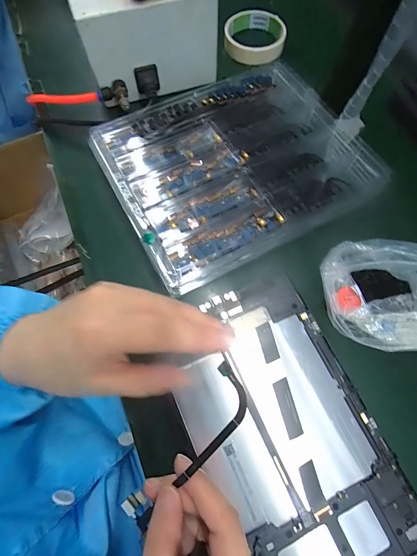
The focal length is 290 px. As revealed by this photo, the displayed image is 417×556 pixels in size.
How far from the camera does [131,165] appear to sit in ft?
1.083

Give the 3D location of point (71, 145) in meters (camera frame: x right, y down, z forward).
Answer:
(-0.183, -0.176, 0.390)

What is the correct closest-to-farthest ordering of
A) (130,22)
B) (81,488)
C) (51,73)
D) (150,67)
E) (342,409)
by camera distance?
(342,409), (81,488), (130,22), (150,67), (51,73)

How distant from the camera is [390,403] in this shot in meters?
0.463

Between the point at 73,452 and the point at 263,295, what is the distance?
248mm

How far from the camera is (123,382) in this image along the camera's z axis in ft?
0.562

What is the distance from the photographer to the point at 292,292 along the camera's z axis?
10.98 inches

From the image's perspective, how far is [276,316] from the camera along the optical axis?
0.276m

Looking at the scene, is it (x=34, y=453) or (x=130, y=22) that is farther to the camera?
(x=130, y=22)

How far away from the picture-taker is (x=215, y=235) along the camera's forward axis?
1.005 ft

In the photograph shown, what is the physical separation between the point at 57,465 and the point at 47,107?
17.01 inches

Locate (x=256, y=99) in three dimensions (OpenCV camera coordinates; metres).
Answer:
(0.060, -0.223, 0.366)

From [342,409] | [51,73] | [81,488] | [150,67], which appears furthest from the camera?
[51,73]

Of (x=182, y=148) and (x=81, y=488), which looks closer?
(x=81, y=488)

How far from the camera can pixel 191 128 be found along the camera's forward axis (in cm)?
35.3

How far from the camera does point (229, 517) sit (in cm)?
15.6

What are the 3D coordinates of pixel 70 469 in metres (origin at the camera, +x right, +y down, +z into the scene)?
(-0.135, 0.187, 0.287)

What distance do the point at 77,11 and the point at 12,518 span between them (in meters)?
0.464

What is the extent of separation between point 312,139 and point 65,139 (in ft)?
1.045

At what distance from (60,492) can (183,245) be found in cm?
25.5

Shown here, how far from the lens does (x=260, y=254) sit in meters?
0.321

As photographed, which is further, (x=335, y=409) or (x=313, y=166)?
(x=313, y=166)

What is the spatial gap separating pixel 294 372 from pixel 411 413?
0.316 metres
